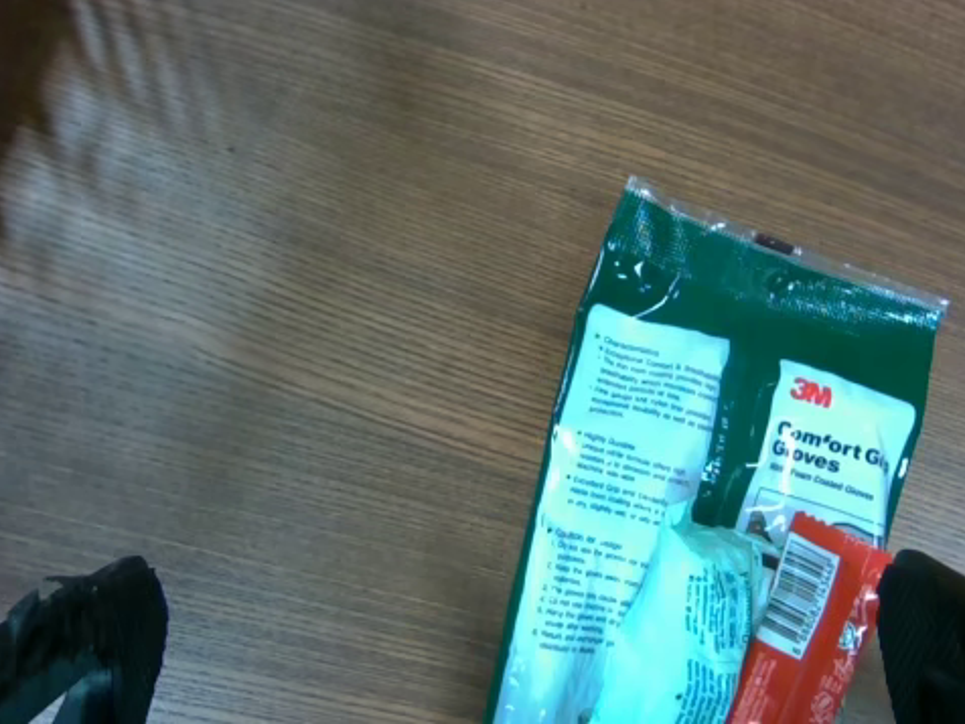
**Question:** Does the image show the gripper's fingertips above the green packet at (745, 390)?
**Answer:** No.

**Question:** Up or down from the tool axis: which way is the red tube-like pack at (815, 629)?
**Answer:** Shift down.

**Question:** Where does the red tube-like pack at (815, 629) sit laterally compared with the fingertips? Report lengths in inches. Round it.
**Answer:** Roughly 3 inches to the right.

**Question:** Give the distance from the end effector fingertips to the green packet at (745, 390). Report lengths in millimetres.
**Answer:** About 156 millimetres from the green packet at (745, 390).

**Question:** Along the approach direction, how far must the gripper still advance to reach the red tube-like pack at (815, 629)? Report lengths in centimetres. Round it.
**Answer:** It's 6 centimetres.

